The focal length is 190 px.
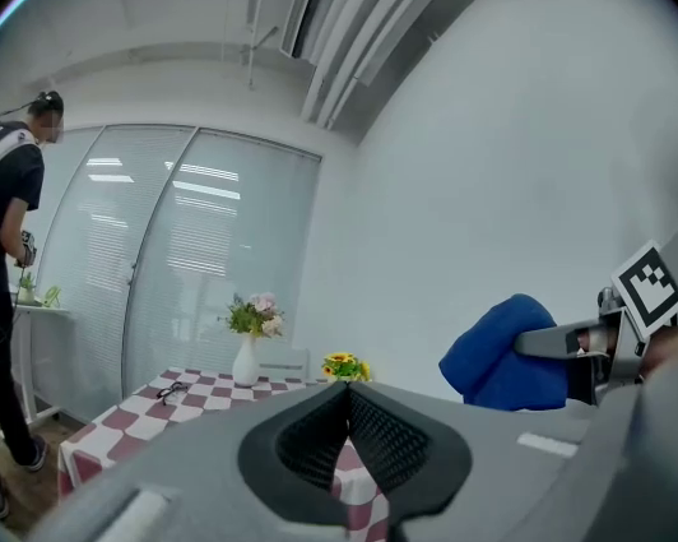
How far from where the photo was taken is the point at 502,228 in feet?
1.27

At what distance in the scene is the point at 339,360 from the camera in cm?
67.6

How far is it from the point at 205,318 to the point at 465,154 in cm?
149.3

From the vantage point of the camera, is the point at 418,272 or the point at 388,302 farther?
the point at 388,302

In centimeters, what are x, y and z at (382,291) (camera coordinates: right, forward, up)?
(19.1, 81.7, -8.8)

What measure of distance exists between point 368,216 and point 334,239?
0.38 metres

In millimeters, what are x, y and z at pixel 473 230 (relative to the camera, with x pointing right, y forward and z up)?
(377, 473, 123)

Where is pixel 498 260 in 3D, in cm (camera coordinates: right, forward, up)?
(38.5, 38.3, 3.3)

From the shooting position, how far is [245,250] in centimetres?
121.0

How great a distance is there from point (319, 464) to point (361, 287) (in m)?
0.94

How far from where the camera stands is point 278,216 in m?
1.35

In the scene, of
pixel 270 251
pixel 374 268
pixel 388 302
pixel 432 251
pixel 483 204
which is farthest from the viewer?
pixel 270 251

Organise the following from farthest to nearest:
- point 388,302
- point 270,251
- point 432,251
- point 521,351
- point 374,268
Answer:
point 270,251 → point 374,268 → point 388,302 → point 432,251 → point 521,351

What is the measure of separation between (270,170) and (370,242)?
1.04m

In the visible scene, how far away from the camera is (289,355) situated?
1096mm

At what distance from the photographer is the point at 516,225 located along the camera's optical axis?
35.2cm

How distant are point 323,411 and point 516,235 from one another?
20.71 inches

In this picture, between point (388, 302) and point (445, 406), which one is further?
point (388, 302)

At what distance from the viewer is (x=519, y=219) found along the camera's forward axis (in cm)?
34.7

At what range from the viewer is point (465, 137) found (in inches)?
21.65

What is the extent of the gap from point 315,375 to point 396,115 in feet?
6.01

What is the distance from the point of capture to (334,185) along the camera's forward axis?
5.125 feet

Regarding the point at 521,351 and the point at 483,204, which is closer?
the point at 521,351
